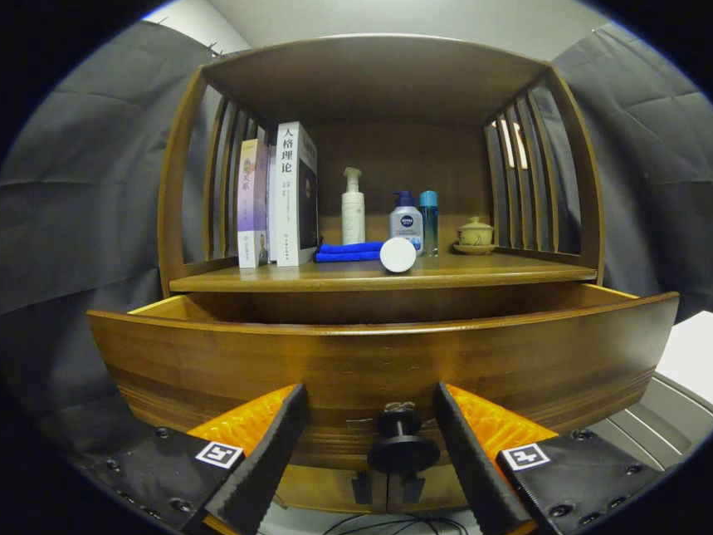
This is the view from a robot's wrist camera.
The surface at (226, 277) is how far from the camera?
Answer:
11.9 inches.
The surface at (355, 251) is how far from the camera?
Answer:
17.3 inches.
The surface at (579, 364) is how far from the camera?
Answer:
5.1 inches.
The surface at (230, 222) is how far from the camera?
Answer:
17.1 inches.
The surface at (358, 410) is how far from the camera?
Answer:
5.5 inches.
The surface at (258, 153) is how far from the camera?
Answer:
15.5 inches.
